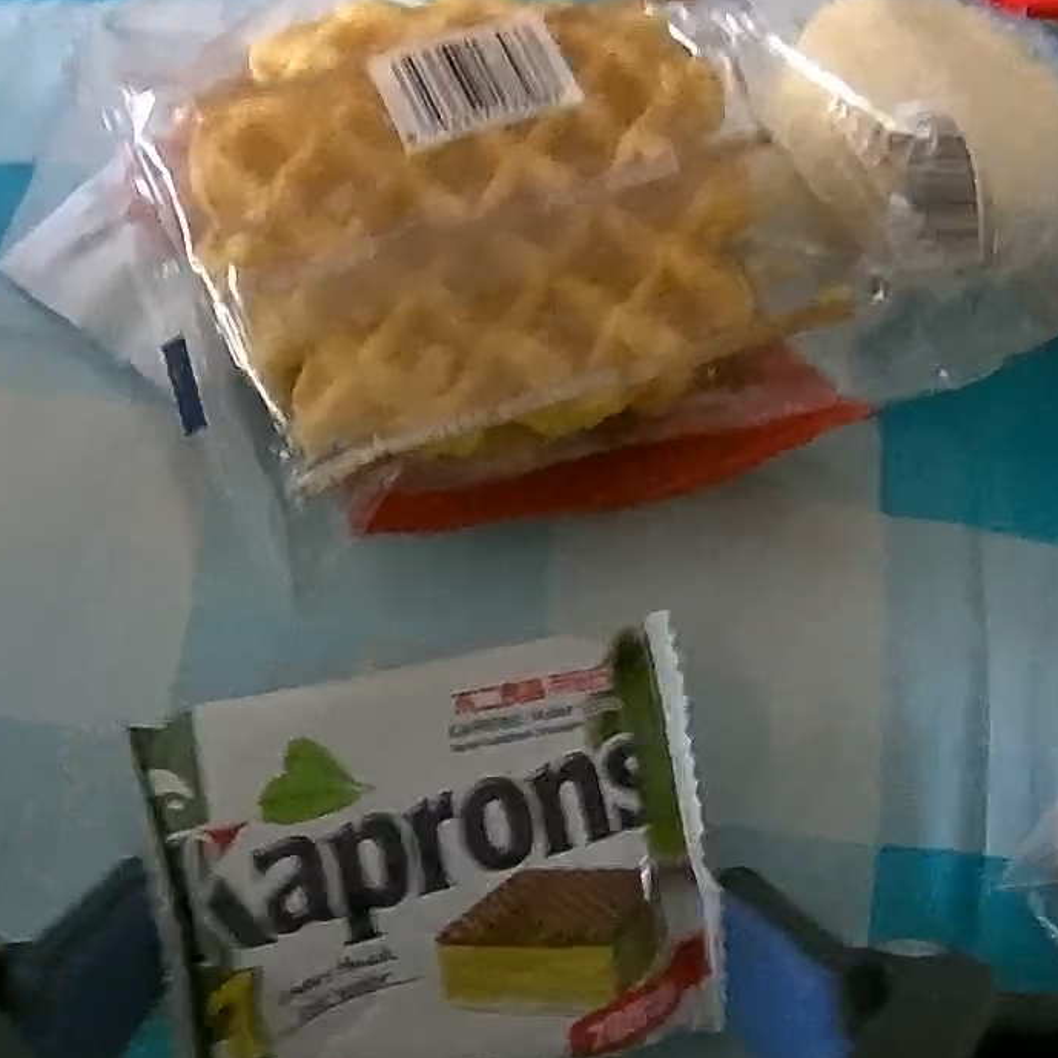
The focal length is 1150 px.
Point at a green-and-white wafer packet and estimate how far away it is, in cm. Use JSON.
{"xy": [433, 897], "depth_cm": 13.9}
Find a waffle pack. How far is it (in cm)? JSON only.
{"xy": [466, 220], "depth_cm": 14.4}
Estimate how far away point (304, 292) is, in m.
0.14
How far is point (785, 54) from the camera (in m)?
0.17
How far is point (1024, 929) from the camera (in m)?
0.16
